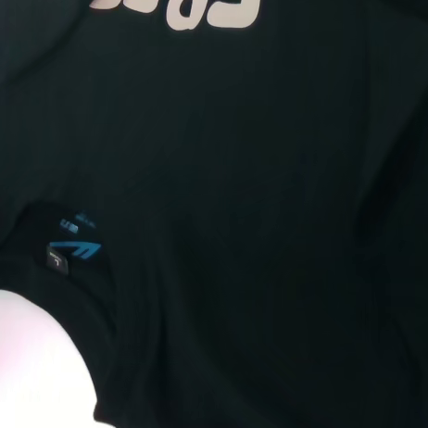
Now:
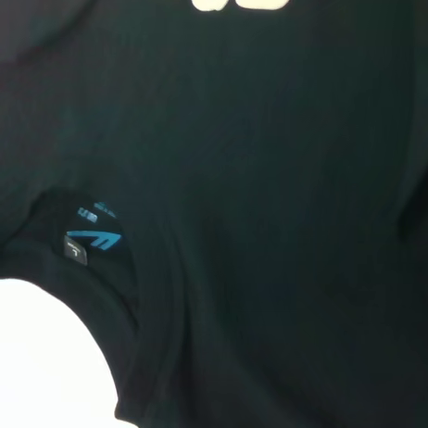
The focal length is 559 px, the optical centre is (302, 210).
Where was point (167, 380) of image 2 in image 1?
[142, 381]
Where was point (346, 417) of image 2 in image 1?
[309, 409]
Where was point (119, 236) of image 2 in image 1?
[99, 246]
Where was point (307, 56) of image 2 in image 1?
[272, 70]
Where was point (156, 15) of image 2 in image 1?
[134, 35]
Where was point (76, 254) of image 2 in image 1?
[58, 263]
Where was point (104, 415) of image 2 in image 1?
[83, 416]
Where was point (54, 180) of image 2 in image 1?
[37, 193]
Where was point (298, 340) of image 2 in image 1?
[265, 338]
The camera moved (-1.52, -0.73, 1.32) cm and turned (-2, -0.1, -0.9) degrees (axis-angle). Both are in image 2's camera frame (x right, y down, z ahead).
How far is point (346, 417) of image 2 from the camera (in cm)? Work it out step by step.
Same point in image 1: (309, 409)
Lens distortion: small
Corrected for the turn = (309, 409) rotated by (2, 0.1, 0.9) degrees = (307, 387)
Parallax in x = 307 - 346 = -39 px
Pixels from centre = 307 - 302 = 5 px
Depth = (focal length × move right - pixels from centre × move ahead) / parallax = (559 × (-1.52) - 5 × 1.32) / (-39) = (-849.68 - 6.6) / (-39) = -856.28 / (-39) = 22.0 cm
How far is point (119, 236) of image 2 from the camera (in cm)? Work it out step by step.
Same point in image 1: (99, 246)
Lens distortion: small
Corrected for the turn = (99, 246) rotated by (2, 0.1, 0.9) degrees = (100, 223)
Parallax in x = 100 - 119 = -19 px
Pixels from centre = 100 - 302 = -202 px
Depth = (focal length × move right - pixels from centre × move ahead) / parallax = (559 × (-1.52) - (-202) × 1.32) / (-19) = (-849.68 - (-266.64)) / (-19) = -583.04 / (-19) = 30.7 cm
